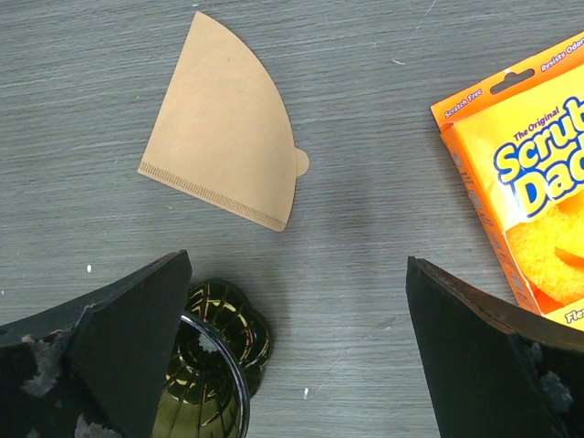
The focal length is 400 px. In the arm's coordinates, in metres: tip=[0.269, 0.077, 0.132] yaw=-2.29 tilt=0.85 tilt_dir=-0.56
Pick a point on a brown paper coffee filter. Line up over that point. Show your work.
Brown paper coffee filter: pixel (221, 154)
Going straight down, the gripper lands at: (330, 238)
Gap right in the image ≈ -0.076 m
Gap up in the image ≈ 0.057 m
Image right, in the arm's axes = (cos(yaw), sin(yaw)) = (cos(-2.29), sin(-2.29)) = (-0.659, -0.752)
Image up, in the arm's axes = (-sin(yaw), cos(yaw)) = (0.752, -0.659)
Move = gap right × image right + gap up × image up = -0.076 × (-0.659, -0.752) + 0.057 × (0.752, -0.659) = (0.093, 0.020) m
Target = tip + move = (0.269, 0.077) + (0.093, 0.020) = (0.362, 0.097) m
Length of the move = √(0.093² + 0.020²) = 0.095 m
Lined up before moving (within 0.02 m)? 0.095 ≥ 0.02, so no
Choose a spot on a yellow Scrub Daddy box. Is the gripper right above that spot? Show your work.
Yellow Scrub Daddy box: pixel (567, 141)
Going straight down, the gripper lands at: (330, 238)
Gap right in the image ≈ 0.128 m
Gap up in the image ≈ 0.055 m
Image right, in the arm's axes = (cos(yaw), sin(yaw)) = (cos(-2.29), sin(-2.29)) = (-0.659, -0.752)
Image up, in the arm's axes = (-sin(yaw), cos(yaw)) = (0.752, -0.659)
Move = gap right × image right + gap up × image up = 0.128 × (-0.659, -0.752) + 0.055 × (0.752, -0.659) = (-0.043, -0.133) m
Target = tip + move = (0.269, 0.077) + (-0.043, -0.133) = (0.226, -0.056) m
Length of the move = √((-0.043)² + (-0.133)²) = 0.140 m
Lined up (within 0.02 m)? 0.140 ≥ 0.02, so no
